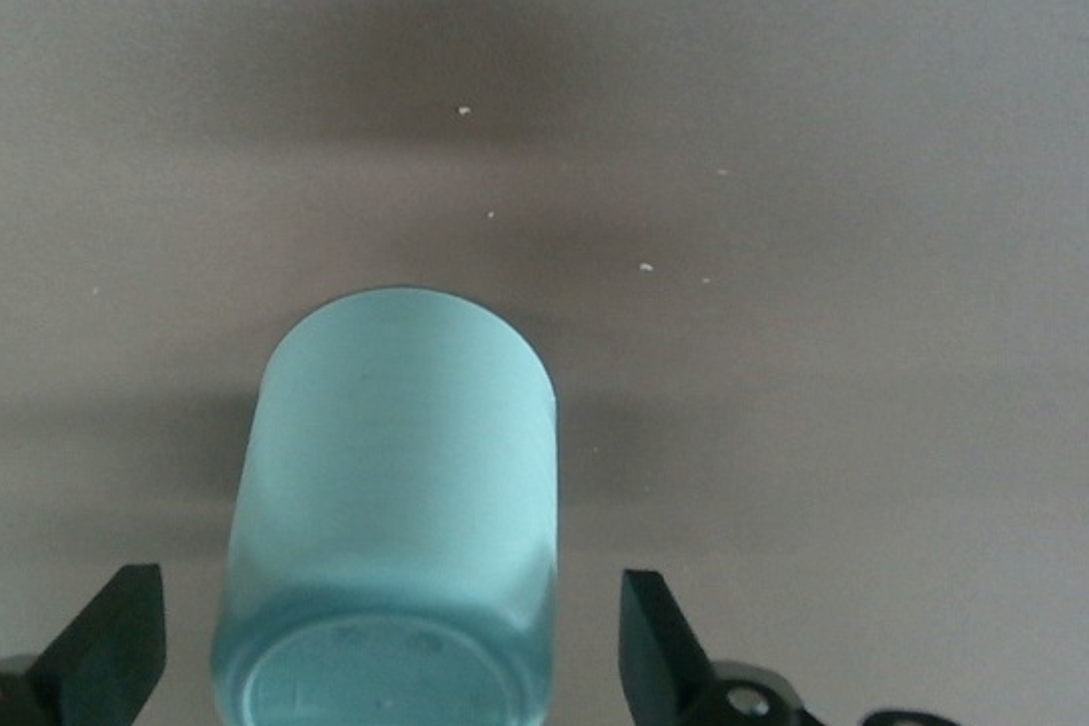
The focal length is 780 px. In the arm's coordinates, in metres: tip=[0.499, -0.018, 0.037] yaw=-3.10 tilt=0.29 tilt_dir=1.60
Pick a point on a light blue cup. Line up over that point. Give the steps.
Light blue cup: at (382, 652)
Where the gripper would land: (401, 588)
Error right in the picture ≈ 0.000 m
Error up in the picture ≈ 0.026 m (as if seen from straight overhead; perspective puts the point's pixel below the landing spot)
Picture right, in the arm's axes = (cos(yaw), sin(yaw)) = (cos(-3.10), sin(-3.10)) = (-0.999, -0.042)
Picture up, in the arm's axes = (-sin(yaw), cos(yaw)) = (0.042, -0.999)
Move = error right · picture right + error up · picture up = 0.000 · (-0.999, -0.042) + 0.026 · (0.042, -0.999) = (0.001, -0.026) m
Goal = tip + move = (0.499, -0.018) + (0.001, -0.026) = (0.500, -0.044) m
Distance to move = √(0.001² + (-0.026)²) = 0.026 m
Lined up to begin with (within 0.02 m)? 0.026 ≥ 0.02, so no
